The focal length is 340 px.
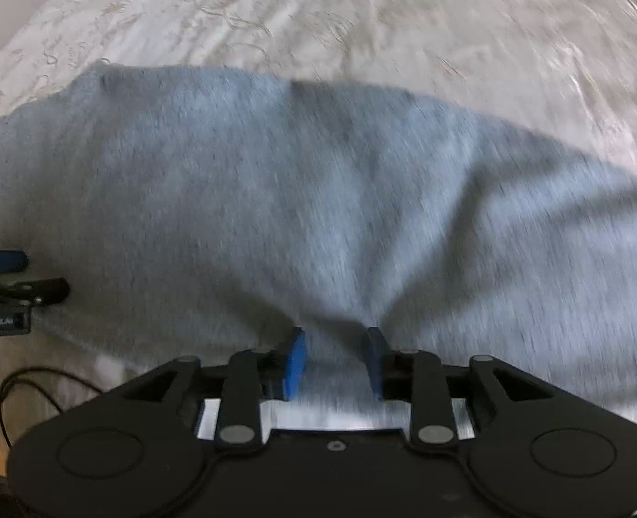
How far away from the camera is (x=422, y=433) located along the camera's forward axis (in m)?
0.056

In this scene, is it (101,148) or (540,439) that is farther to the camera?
(101,148)

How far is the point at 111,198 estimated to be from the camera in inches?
7.38

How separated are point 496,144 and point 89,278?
257 mm

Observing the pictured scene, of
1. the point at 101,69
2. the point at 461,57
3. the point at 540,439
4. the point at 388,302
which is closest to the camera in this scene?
the point at 540,439

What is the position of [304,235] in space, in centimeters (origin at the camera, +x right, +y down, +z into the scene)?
(-0.7, -1.1, 15.9)

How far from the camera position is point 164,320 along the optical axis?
6.32 inches

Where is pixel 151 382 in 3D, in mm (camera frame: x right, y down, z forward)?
(-44, 32, 77)

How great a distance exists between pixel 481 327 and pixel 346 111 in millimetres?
141

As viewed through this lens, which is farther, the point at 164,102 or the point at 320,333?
the point at 164,102

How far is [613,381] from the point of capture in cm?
12.0

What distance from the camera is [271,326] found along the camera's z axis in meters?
0.153

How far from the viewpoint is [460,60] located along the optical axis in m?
0.186

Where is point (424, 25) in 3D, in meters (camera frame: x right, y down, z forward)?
(0.077, -0.176, 0.200)

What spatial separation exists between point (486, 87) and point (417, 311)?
152mm

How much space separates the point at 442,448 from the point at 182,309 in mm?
143

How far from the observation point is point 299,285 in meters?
0.154

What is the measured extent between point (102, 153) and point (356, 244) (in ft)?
0.653

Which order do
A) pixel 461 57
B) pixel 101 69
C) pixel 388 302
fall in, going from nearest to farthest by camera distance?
1. pixel 388 302
2. pixel 461 57
3. pixel 101 69

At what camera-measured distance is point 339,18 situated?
21.5 centimetres

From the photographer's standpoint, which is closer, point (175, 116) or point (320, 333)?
point (320, 333)

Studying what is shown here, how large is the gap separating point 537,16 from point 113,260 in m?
0.377

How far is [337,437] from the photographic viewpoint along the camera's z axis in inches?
2.29
